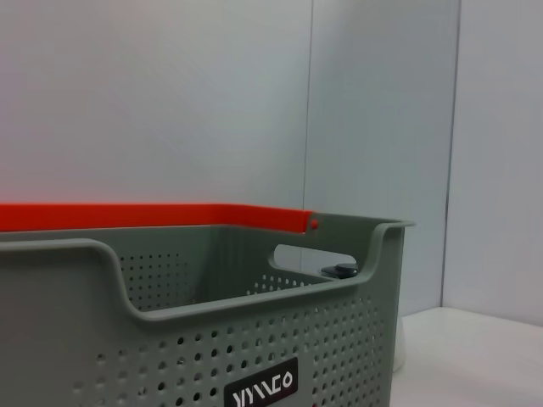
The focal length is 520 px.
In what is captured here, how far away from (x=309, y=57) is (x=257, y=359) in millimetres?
478

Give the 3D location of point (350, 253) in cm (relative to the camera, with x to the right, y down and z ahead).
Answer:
(7.8, 4.3, 47.5)

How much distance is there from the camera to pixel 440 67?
2.897 feet

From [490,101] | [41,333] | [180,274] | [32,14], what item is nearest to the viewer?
[41,333]

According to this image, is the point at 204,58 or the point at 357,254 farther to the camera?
the point at 204,58

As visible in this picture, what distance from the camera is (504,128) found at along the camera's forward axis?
2.857 feet

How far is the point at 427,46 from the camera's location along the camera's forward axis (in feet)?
2.789

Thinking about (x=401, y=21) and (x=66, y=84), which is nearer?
(x=66, y=84)

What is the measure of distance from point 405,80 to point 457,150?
18.9 centimetres

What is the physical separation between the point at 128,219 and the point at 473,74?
26.44 inches

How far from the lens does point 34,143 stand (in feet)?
1.512

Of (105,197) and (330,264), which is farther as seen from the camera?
(330,264)

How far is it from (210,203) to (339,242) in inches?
6.55

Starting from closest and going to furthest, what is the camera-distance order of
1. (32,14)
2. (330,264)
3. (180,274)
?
(32,14) → (180,274) → (330,264)

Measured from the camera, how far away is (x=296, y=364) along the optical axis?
316mm

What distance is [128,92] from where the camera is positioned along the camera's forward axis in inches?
20.31

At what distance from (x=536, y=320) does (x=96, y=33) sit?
30.88 inches

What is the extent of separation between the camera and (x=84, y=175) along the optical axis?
1.620 ft

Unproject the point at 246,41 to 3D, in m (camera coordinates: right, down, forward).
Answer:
(-0.023, -0.194, 0.606)

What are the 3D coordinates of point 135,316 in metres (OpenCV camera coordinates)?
(-0.059, 0.050, 0.234)

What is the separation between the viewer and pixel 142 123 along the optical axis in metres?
0.529

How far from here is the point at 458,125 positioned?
3.019 feet

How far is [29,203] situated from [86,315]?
10.81 inches
